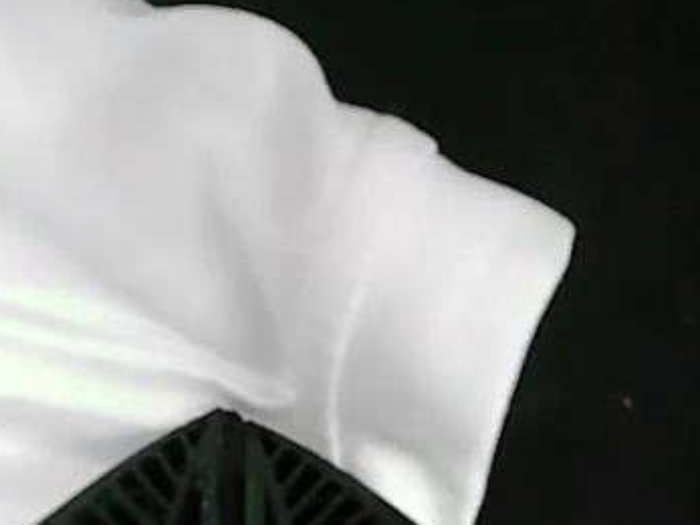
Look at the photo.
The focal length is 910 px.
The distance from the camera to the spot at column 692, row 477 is 133 mm.
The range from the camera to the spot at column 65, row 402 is 128 mm.
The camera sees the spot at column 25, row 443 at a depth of 128 mm.
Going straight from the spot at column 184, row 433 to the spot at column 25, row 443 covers 26 mm.
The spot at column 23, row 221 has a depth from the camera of 121 mm.
